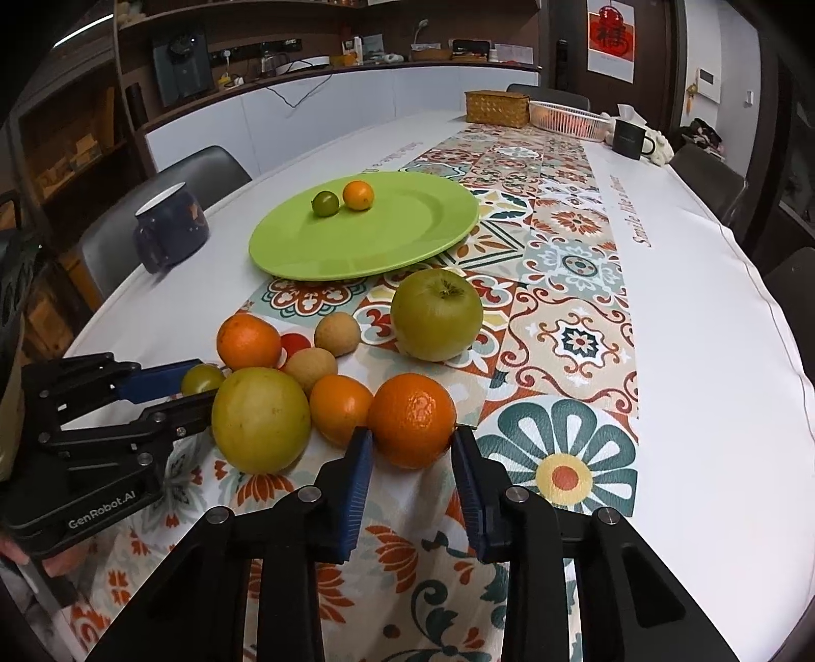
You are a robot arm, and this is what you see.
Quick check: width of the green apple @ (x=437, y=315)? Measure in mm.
about 47 mm
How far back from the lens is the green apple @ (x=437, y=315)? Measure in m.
about 0.147 m
